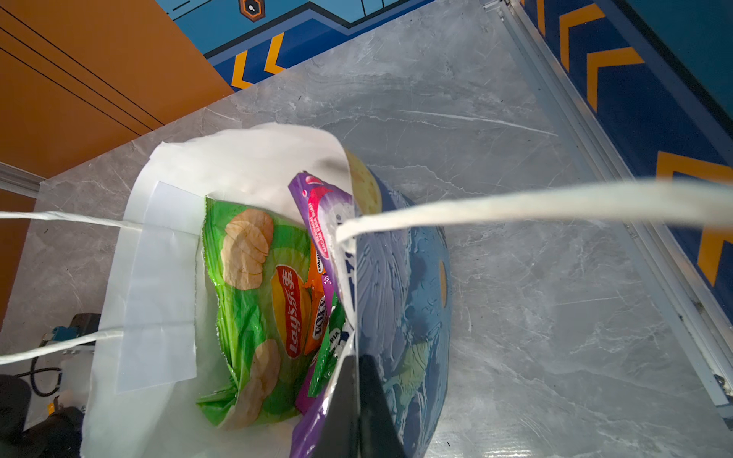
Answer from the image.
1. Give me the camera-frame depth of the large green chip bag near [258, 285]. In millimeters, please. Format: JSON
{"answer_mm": 213}
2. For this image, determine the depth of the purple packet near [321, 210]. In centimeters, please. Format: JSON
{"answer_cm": 11.9}
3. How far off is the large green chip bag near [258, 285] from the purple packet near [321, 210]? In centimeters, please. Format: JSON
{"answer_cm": 12.6}
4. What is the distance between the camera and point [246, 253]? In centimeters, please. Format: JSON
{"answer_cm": 21.1}
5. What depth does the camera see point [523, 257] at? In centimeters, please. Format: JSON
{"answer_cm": 32.1}
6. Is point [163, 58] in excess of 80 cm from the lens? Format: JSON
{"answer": false}
